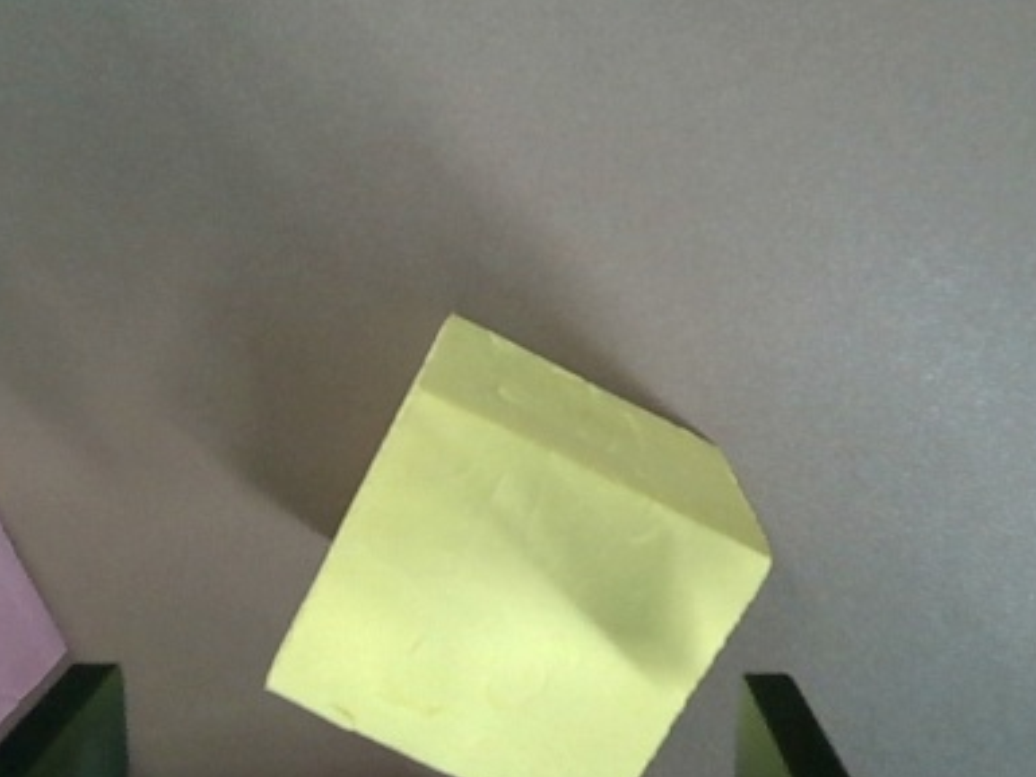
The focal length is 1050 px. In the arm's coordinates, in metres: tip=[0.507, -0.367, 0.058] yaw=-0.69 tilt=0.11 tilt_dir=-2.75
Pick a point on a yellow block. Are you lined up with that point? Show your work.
Yellow block: pixel (518, 603)
Where the gripper would land: (437, 702)
Offset right in the picture ≈ 0.012 m
Offset up in the picture ≈ 0.018 m
Picture right, in the arm's axes = (cos(yaw), sin(yaw)) = (cos(-0.69), sin(-0.69)) = (0.771, -0.637)
Picture up, in the arm's axes = (-sin(yaw), cos(yaw)) = (0.637, 0.771)
Move = offset right · picture right + offset up · picture up = 0.012 · (0.771, -0.637) + 0.018 · (0.637, 0.771) = (0.021, 0.006) m
New position = tip + move = (0.507, -0.367) + (0.021, 0.006) = (0.528, -0.361) m
Distance to move = √(0.021² + 0.006²) = 0.022 m
Lined up (within 0.02 m)? 0.022 ≥ 0.02, so no
